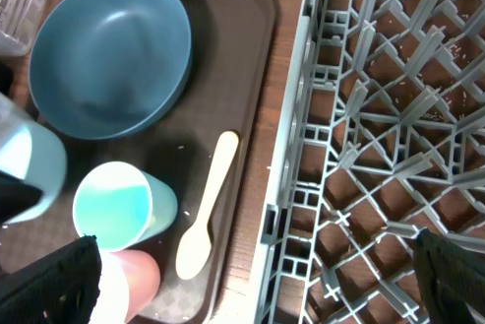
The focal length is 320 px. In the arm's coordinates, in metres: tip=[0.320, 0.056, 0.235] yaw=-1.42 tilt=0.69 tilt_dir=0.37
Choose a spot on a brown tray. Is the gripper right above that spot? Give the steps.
Brown tray: at (230, 8)
Going straight down, the gripper lands at: (293, 236)
Error right in the picture ≈ -0.071 m
Error up in the picture ≈ 0.272 m
Picture right, in the arm's axes = (cos(yaw), sin(yaw)) = (cos(-1.42), sin(-1.42)) = (0.150, -0.989)
Picture up, in the arm's axes = (-sin(yaw), cos(yaw)) = (0.989, 0.150)
Move = error right × picture right + error up × picture up = -0.071 × (0.150, -0.989) + 0.272 × (0.989, 0.150) = (0.258, 0.111) m
New position = tip + move = (0.320, 0.056) + (0.258, 0.111) = (0.578, 0.167) m
Distance to move = √(0.258² + 0.111²) = 0.281 m
Lined up (within 0.02 m)? 0.281 ≥ 0.02, so no
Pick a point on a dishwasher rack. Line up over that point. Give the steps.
Dishwasher rack: at (436, 131)
Going straight down, the gripper lands at: (293, 236)
Error right in the picture ≈ 0.143 m
Error up in the picture ≈ 0.102 m
Picture right, in the arm's axes = (cos(yaw), sin(yaw)) = (cos(-1.42), sin(-1.42)) = (0.150, -0.989)
Picture up, in the arm's axes = (-sin(yaw), cos(yaw)) = (0.989, 0.150)
Move = error right × picture right + error up × picture up = 0.143 × (0.150, -0.989) + 0.102 × (0.989, 0.150) = (0.122, -0.126) m
New position = tip + move = (0.320, 0.056) + (0.122, -0.126) = (0.442, -0.070) m
Distance to move = √(0.122² + (-0.126)²) = 0.175 m
Lined up before the move (within 0.02 m)? 0.175 ≥ 0.02, so no
